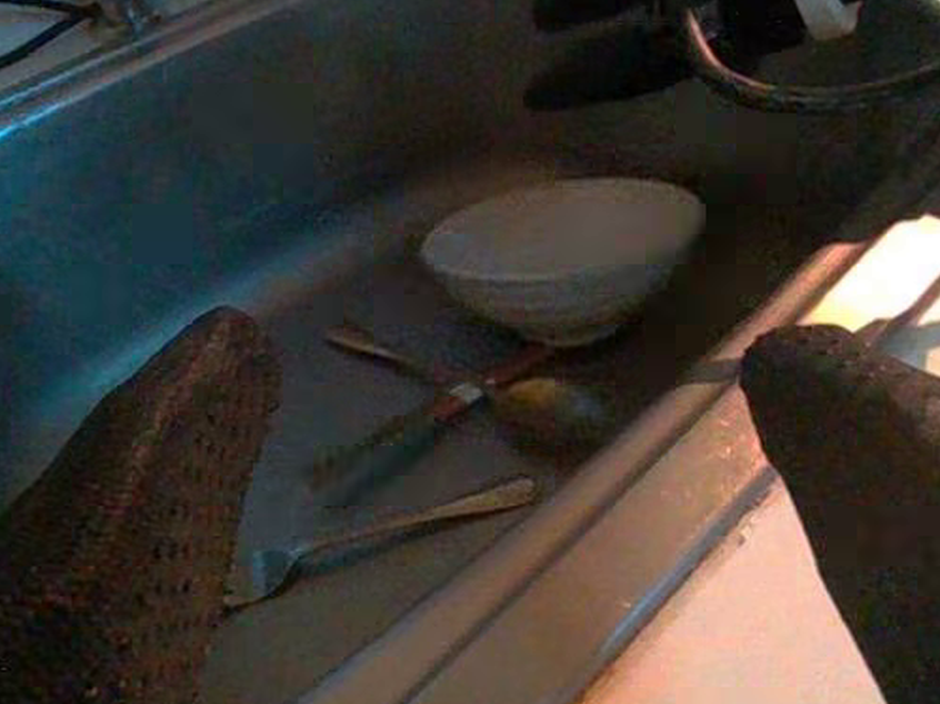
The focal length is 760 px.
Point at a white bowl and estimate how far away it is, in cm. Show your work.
Position in the image: (523, 284)
Endpoints: (448, 288), (695, 236)
Apparent size = √((695 - 448)² + (288 - 236)²) = 252 px
Real size ≈ 14.1 cm
Distance from the camera = focal length × real size / apparent size = 760 × 14.1 / 252 = 42.5 cm
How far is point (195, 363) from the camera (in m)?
0.08
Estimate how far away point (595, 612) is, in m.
0.14
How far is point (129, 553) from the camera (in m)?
0.06
